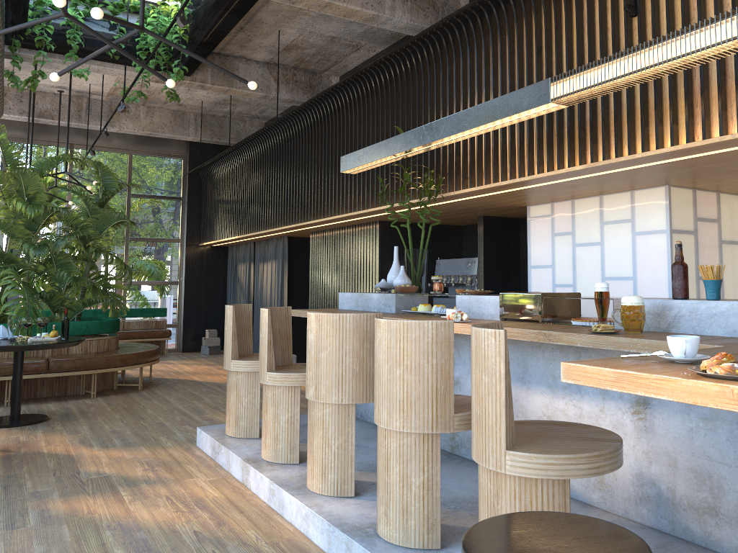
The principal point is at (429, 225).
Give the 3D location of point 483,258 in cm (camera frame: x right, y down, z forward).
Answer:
(59, 36, 700)

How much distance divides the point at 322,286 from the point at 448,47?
4.33 metres

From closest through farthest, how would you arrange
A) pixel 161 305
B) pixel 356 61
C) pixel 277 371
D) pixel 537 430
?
pixel 537 430 → pixel 277 371 → pixel 356 61 → pixel 161 305

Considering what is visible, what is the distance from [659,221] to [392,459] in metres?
3.06

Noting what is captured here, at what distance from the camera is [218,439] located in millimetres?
4668

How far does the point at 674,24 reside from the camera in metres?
3.78

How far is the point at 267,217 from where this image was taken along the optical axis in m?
9.37

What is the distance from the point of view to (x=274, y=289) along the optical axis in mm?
10162

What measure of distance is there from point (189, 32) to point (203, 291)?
6.45m

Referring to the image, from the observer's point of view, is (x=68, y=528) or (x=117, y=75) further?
(x=117, y=75)

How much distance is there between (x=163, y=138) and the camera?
12248mm

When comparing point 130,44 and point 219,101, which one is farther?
point 219,101

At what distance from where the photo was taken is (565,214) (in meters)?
5.77

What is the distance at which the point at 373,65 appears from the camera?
21.2ft

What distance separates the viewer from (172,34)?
24.8 feet

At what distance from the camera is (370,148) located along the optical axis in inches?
216

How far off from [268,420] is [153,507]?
79 centimetres

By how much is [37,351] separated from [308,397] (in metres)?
5.32

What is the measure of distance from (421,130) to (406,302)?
1309 mm

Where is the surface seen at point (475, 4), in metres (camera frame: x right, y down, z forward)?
(0.36, -1.76, 5.09)

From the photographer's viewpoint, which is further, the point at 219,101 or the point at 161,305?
the point at 161,305

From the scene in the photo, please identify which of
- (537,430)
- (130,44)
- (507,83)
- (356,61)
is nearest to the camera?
(537,430)

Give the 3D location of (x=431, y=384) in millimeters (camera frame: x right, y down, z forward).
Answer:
(7, 687, 2752)
